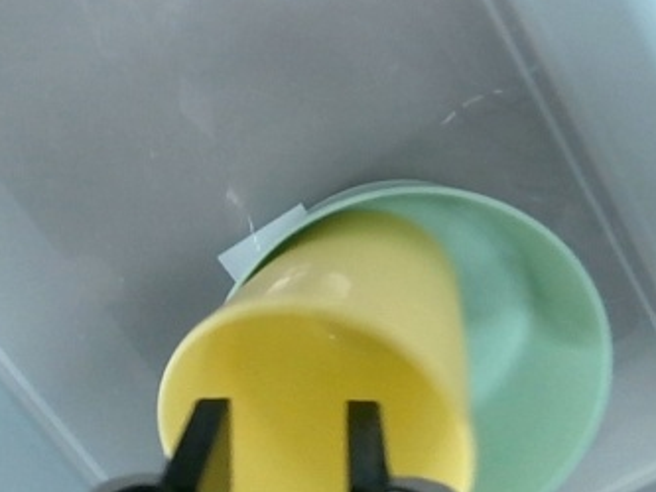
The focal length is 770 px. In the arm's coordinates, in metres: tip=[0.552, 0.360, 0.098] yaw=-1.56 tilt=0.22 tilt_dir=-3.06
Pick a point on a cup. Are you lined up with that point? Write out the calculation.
Cup: at (329, 355)
Where the gripper would land: (299, 244)
Gap right in the picture ≈ 0.010 m
Gap up in the picture ≈ -0.033 m
Picture right, in the arm's axes = (cos(yaw), sin(yaw)) = (cos(-1.56), sin(-1.56)) = (0.011, -1.000)
Picture up, in the arm's axes = (-sin(yaw), cos(yaw)) = (1.000, 0.011)
Move = gap right × picture right + gap up × picture up = 0.010 × (0.011, -1.000) + (-0.033) × (1.000, 0.011) = (-0.033, -0.010) m
Target = tip + move = (0.552, 0.360) + (-0.033, -0.010) = (0.519, 0.350) m
Length of the move = √((-0.033)² + (-0.010)²) = 0.034 m
Lined up (within 0.02 m)? 0.034 ≥ 0.02, so no
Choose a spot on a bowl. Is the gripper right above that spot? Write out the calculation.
Bowl: at (550, 355)
Where the gripper would land: (299, 244)
Gap right in the picture ≈ 0.083 m
Gap up in the picture ≈ -0.033 m
Picture right, in the arm's axes = (cos(yaw), sin(yaw)) = (cos(-1.56), sin(-1.56)) = (0.011, -1.000)
Picture up, in the arm's axes = (-sin(yaw), cos(yaw)) = (1.000, 0.011)
Move = gap right × picture right + gap up × picture up = 0.083 × (0.011, -1.000) + (-0.033) × (1.000, 0.011) = (-0.032, -0.083) m
Target = tip + move = (0.552, 0.360) + (-0.032, -0.083) = (0.520, 0.277) m
Length of the move = √((-0.032)² + (-0.083)²) = 0.089 m
Lined up (within 0.02 m)? 0.089 ≥ 0.02, so no
